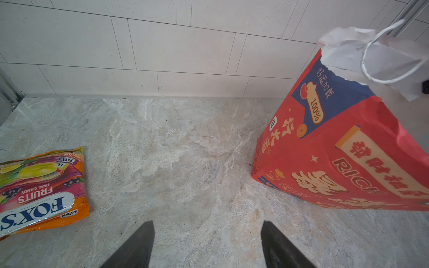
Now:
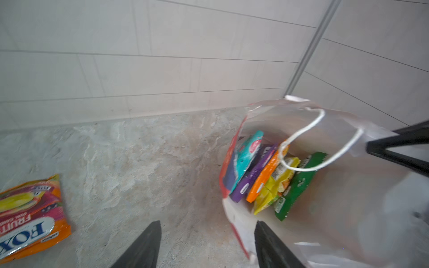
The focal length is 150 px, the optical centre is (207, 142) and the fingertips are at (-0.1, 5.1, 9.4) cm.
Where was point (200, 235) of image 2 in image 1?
[223, 244]
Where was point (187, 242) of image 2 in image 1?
[207, 249]
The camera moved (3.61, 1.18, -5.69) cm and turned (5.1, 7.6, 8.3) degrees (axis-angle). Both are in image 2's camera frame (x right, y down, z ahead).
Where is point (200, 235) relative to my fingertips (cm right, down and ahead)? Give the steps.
Same point in image 1: (223, 244)
Lens distortion: small
Without the rotation = (223, 244) rotated by (-5.1, -7.6, -8.3) degrees = (220, 261)
Parallax in y = 261 - 235 = 26 px
Pixels from centre = 261 - 142 = 119 px
Depth = (focal length · move down - pixels from centre · move ahead) / parallax = (150 · 1.18 - 119 · (-5.69)) / 26 = (177 - (-677.11)) / 26 = 854.11 / 26 = 32.9 cm
Right of the camera ≈ -1.5 cm
Down from the camera ≈ 19.1 cm
From the fingertips = (right, down, depth) - fingertips = (-1.5, 19.1, 32.9) - (-0.1, 5.1, 9.4) = (-1.4, 14.0, 23.5) cm
Between the fingers? no
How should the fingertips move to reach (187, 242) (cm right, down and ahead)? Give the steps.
Same point in image 1: (207, 249)
Lens distortion: small
Without the rotation = (207, 249) rotated by (-5.1, -7.6, -8.3) degrees = (204, 271)
Parallax in y = 271 - 242 = 29 px
Pixels from centre = 271 - 142 = 129 px
Depth = (focal length · move down - pixels from centre · move ahead) / parallax = (150 · 1.18 - 129 · (-5.69)) / 29 = (177 - (-734.01)) / 29 = 911.01 / 29 = 31.4 cm
Right of the camera ≈ -4.2 cm
Down from the camera ≈ 19.6 cm
From the fingertips = (right, down, depth) - fingertips = (-4.2, 19.6, 31.4) - (-0.1, 5.1, 9.4) = (-4.1, 14.5, 22.0) cm
Between the fingers? no
